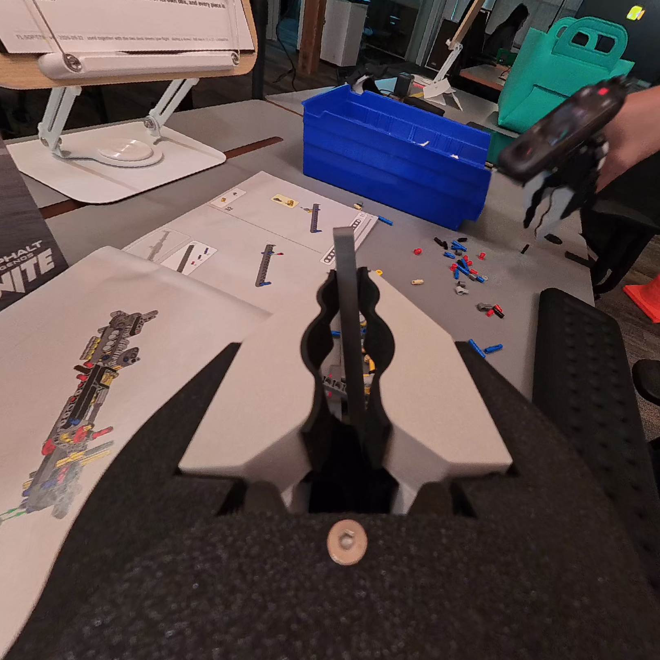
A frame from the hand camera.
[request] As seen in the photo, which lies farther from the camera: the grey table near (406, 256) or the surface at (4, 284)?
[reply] grey table near (406, 256)
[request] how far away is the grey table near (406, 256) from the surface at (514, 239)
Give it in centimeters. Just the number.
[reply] 23.3
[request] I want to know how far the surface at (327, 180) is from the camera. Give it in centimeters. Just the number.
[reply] 51.9
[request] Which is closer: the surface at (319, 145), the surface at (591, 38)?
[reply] surface at (319, 145)
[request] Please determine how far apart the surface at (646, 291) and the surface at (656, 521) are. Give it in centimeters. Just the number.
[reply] 225.6
